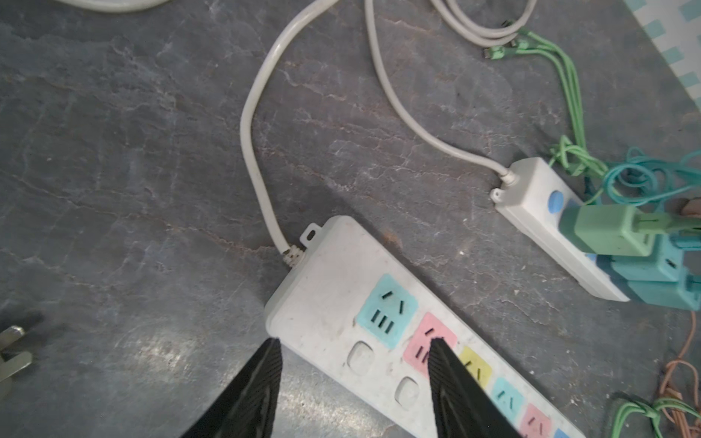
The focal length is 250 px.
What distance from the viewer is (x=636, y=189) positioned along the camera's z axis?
0.33m

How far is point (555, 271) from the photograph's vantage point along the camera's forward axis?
10.60 inches

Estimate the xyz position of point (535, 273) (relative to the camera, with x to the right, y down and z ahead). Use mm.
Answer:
(190, 52, 258)

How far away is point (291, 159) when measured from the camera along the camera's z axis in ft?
0.58

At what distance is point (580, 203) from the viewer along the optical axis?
24.2 cm

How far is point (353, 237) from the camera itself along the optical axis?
0.519ft

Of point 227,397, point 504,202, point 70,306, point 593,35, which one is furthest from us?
point 593,35

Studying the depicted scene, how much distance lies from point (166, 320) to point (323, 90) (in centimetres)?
17.3

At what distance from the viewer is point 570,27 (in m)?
0.29

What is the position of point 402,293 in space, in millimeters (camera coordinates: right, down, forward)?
(35, 46, 169)

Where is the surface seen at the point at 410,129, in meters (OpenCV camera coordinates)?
(0.051, -0.072, 0.212)

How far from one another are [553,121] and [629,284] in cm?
16.9

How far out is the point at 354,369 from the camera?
156 mm

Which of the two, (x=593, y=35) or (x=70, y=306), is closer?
(x=70, y=306)

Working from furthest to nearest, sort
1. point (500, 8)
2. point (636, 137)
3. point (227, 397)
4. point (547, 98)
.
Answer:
point (636, 137) > point (547, 98) > point (500, 8) > point (227, 397)

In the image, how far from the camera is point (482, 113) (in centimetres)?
24.1

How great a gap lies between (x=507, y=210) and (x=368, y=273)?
157mm

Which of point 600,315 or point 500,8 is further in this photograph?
point 600,315

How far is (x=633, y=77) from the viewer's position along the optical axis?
342 mm

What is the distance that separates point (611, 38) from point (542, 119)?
0.639 feet

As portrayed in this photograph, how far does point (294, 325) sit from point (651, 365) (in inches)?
18.67

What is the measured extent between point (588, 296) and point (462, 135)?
9.27 inches

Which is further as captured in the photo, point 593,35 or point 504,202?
point 593,35
